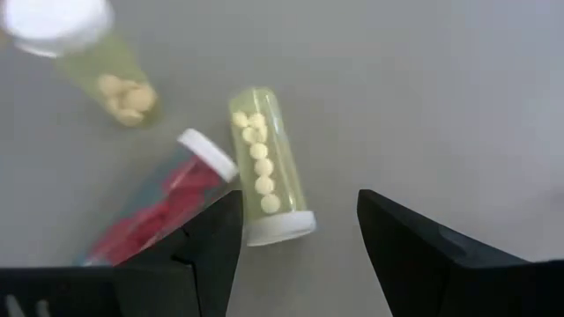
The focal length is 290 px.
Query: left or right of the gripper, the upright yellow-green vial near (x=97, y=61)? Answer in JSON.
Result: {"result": "left"}
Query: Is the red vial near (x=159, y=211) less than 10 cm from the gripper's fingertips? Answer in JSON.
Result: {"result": true}
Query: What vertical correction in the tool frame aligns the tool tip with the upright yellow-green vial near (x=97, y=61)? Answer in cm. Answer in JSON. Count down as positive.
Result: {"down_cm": -5.2}
